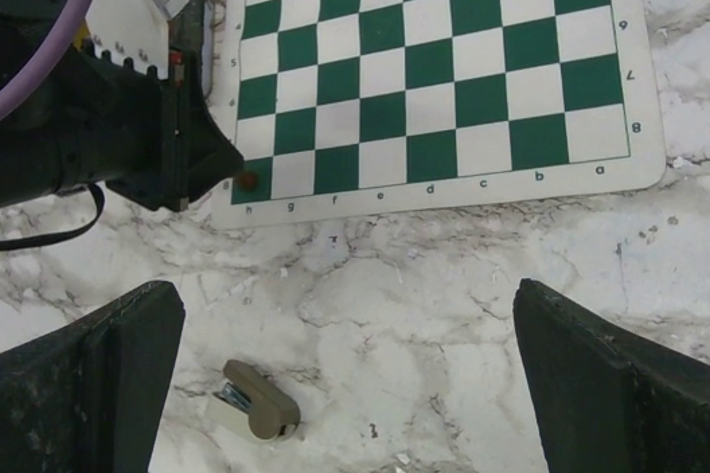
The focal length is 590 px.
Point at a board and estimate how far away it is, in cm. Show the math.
Location: (435, 75)
Edges: (218, 64), (644, 25)
Size in pixels = √((644 - 218)² + (64 - 25)²) = 428 px
Physical size ≈ 33.9 cm
Distance from the camera = focal length × physical size / size in pixels = 590 × 33.9 / 428 = 46.7 cm
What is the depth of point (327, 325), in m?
0.419
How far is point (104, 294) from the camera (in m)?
0.502
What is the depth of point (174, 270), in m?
0.481
